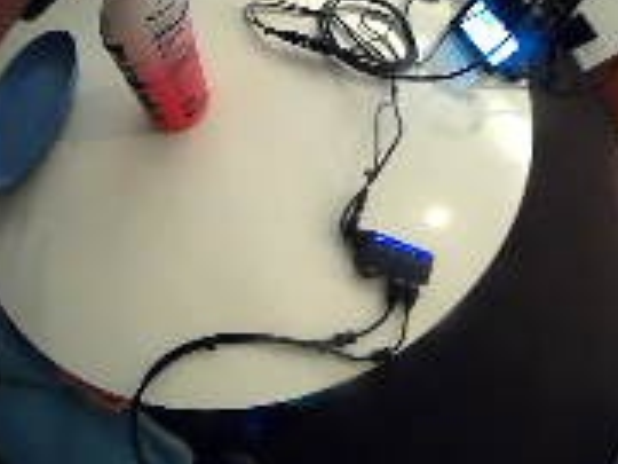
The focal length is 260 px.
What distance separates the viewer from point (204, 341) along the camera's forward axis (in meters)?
0.231

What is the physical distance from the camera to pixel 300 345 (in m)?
0.242

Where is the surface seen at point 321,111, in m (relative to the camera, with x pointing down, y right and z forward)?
(-0.141, 0.010, 0.286)

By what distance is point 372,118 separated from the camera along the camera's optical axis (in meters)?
0.294

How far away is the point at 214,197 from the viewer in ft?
0.850

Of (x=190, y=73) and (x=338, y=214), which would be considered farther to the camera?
(x=338, y=214)

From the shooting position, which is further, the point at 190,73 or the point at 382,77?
the point at 382,77

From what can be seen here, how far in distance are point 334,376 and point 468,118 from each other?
38.6cm

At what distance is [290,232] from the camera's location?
265mm

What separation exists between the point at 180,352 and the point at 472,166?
40.9 centimetres

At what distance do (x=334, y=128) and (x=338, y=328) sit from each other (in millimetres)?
220

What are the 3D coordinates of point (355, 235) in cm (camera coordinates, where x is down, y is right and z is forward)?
(0.4, 4.6, 26.0)

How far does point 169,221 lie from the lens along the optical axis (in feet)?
0.818

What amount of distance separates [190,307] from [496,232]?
1.230 feet

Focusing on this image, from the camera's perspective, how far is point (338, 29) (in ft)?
0.986

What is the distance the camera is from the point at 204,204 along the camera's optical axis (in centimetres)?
25.6

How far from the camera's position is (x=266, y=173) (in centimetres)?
26.9

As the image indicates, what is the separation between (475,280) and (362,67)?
0.998ft

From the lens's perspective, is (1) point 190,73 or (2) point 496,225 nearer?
(1) point 190,73

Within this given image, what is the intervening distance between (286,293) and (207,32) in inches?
13.44

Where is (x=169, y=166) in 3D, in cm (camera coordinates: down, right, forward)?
(-6.4, -14.8, 25.5)
